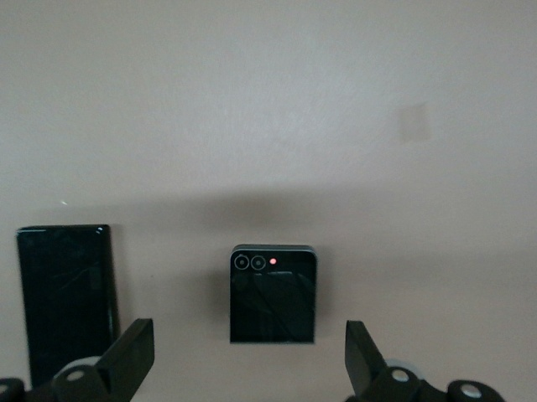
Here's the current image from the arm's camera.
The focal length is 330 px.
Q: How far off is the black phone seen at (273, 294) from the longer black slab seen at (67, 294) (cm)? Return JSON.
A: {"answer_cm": 17.2}
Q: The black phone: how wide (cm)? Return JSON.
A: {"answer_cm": 7.1}
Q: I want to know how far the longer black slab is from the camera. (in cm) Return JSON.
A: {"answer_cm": 26.8}
